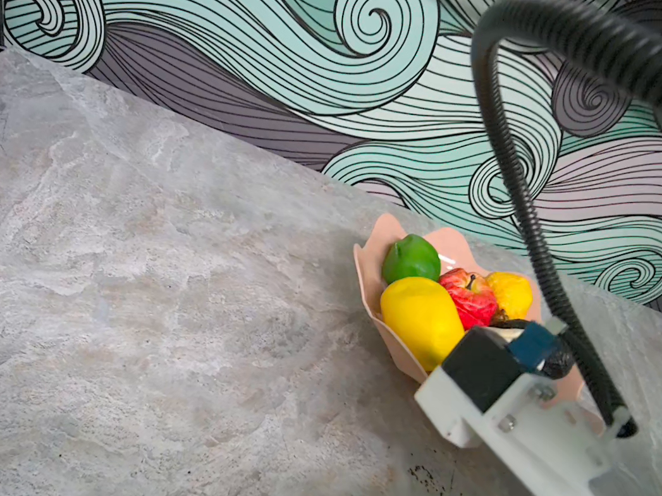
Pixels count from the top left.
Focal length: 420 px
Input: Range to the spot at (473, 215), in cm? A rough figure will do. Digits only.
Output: 73
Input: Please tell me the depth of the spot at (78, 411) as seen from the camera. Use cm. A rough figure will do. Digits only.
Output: 23
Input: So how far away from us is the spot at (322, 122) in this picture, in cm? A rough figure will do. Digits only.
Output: 63
